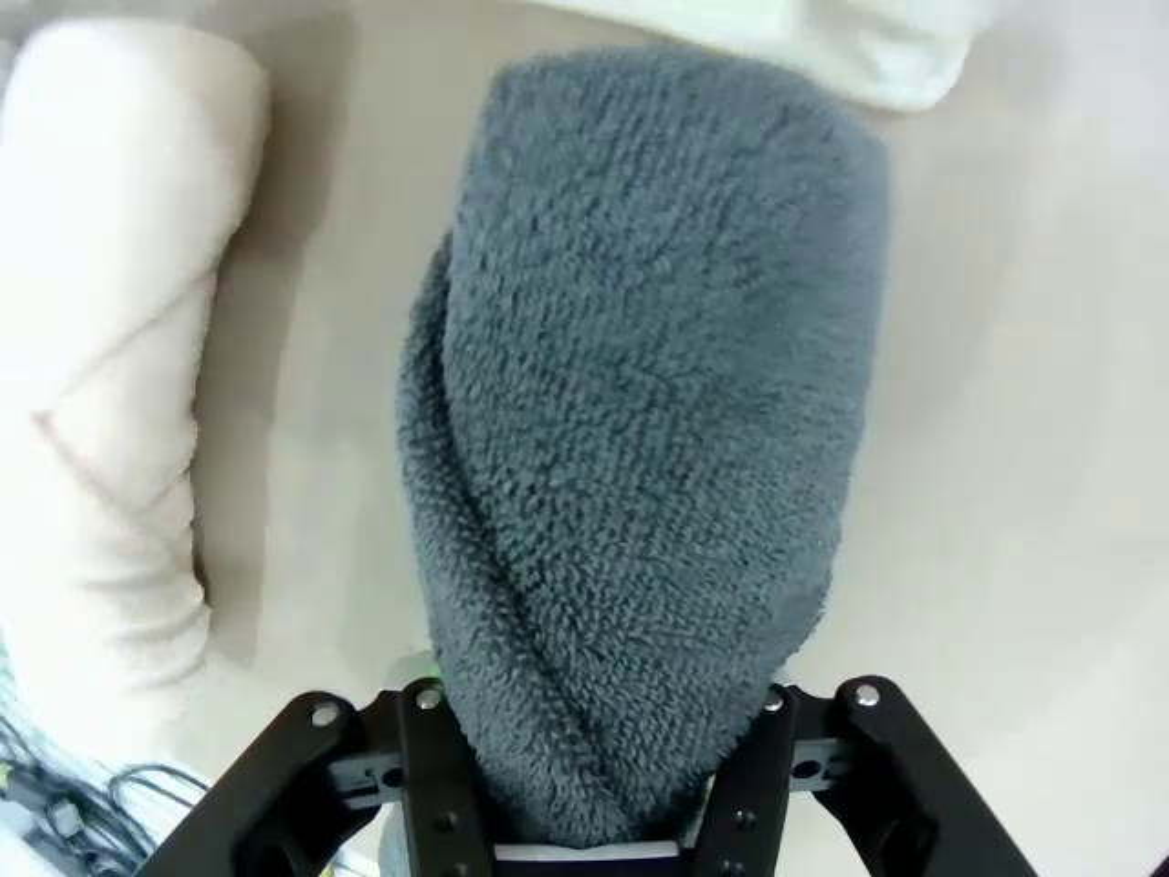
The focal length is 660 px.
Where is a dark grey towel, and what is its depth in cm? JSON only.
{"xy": [640, 422], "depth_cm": 9.3}
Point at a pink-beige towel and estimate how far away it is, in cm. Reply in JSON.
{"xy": [119, 364], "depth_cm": 12.9}
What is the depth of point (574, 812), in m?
0.089
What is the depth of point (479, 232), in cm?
9.3
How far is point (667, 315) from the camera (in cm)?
9.2
